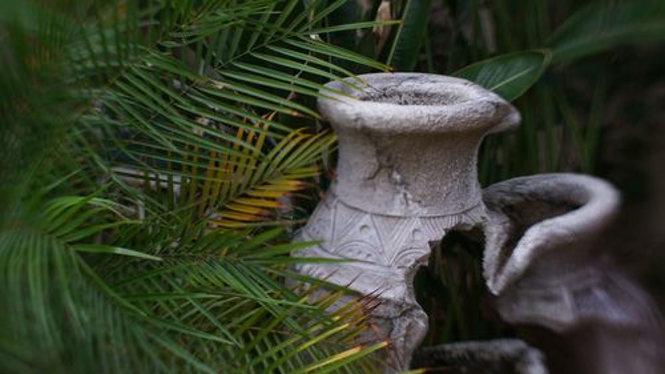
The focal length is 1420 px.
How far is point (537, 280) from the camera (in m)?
1.86
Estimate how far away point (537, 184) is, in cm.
200.3
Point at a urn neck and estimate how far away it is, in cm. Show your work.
Location: (408, 172)
Endpoints: (338, 169), (476, 176)
Size in pixels = √((476 − 338)² + (176 − 169)²) = 138 px
Actual size ≈ 18.0 cm
Distance = focal length × actual size / size in pixels = 1420 × 18.0 / 138 = 185.2 cm
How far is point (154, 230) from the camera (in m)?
1.73
